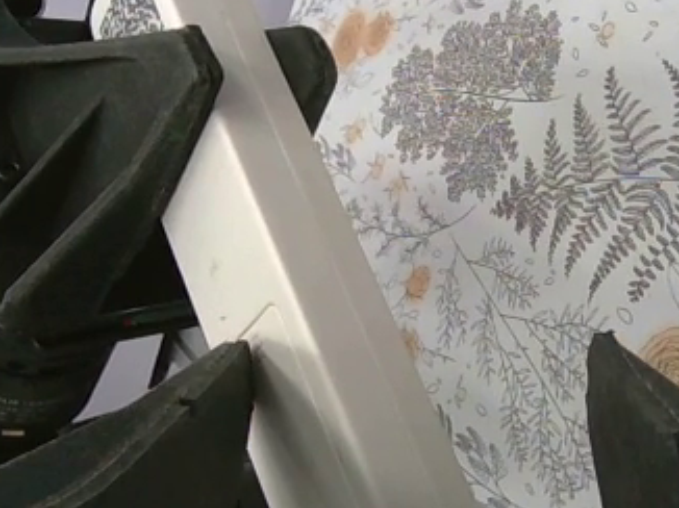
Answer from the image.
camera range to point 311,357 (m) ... 0.138
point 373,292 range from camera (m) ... 0.147
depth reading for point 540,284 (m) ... 0.354
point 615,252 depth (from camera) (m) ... 0.320
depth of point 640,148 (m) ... 0.320
